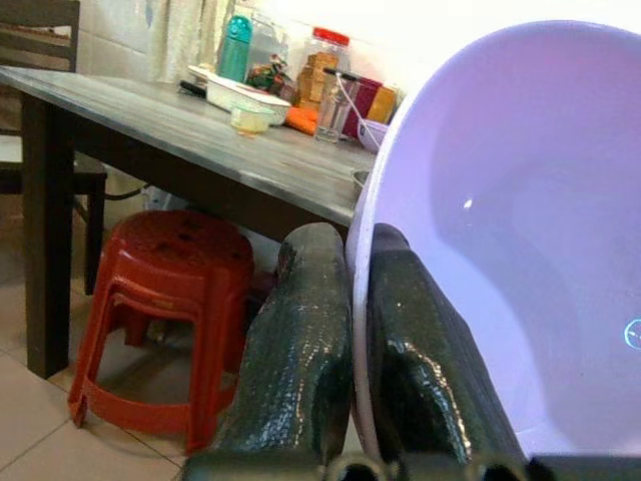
**Question:** please estimate depth for the spot at pixel 281,18
A) 1184 mm
B) 682 mm
**Answer:** A

**Question:** Tell me the distance from the viewpoint to the spot at pixel 410,322.
A) 27 mm
B) 18 mm
C) 41 mm
D) 61 mm
**Answer:** D

**Question:** Tell me how far it is between the spot at pixel 393,150 and the spot at pixel 420,19.
A) 1142 mm
B) 272 mm
C) 2339 mm
D) 557 mm
**Answer:** A

**Question:** As seen in the photo, which lies farther from the camera: the spot at pixel 236,20 or the spot at pixel 457,188?
A) the spot at pixel 236,20
B) the spot at pixel 457,188
**Answer:** A

